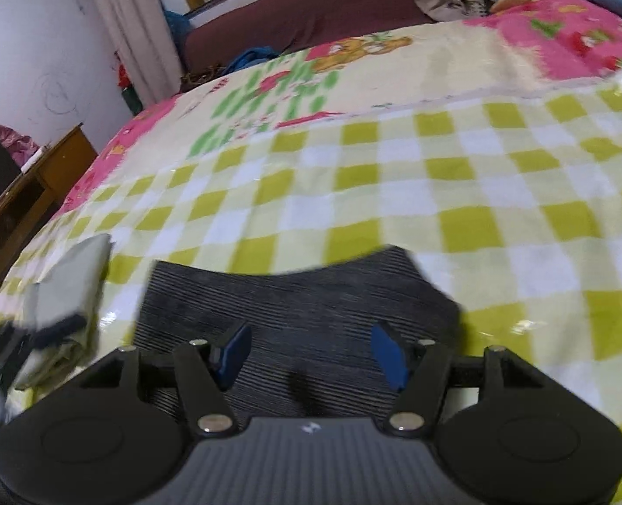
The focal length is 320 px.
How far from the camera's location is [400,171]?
364 millimetres

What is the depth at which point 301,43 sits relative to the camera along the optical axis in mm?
1714

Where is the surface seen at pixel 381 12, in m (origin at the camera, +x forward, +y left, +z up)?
(1.494, -0.411, 1.394)

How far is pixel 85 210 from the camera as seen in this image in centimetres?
59.6

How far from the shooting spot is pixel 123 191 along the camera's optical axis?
0.61 meters

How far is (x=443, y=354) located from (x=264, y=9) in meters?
2.23

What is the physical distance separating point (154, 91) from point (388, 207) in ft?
7.87

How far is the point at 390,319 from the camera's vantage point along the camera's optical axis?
18.2 cm

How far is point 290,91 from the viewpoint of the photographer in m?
0.66

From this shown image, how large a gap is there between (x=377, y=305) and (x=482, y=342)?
0.09 meters

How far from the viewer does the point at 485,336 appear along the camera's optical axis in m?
0.20

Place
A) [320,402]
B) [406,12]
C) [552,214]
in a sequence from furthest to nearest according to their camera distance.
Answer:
[406,12] → [552,214] → [320,402]

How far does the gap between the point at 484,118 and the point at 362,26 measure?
162.6cm

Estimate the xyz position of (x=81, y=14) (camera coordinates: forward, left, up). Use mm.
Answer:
(1493, 1739, 1805)

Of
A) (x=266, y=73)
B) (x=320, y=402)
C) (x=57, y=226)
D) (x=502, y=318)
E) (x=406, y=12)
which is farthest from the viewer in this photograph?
(x=406, y=12)

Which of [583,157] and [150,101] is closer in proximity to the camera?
[583,157]

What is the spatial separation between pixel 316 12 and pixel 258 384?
2.08 m

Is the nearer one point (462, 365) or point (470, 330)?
point (462, 365)

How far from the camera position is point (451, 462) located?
43 millimetres

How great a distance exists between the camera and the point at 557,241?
0.745 ft

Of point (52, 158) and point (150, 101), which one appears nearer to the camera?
point (52, 158)

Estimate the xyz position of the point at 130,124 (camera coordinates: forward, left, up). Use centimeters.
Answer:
(116.1, 77.1, 54.5)

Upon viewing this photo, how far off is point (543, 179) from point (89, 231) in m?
0.71
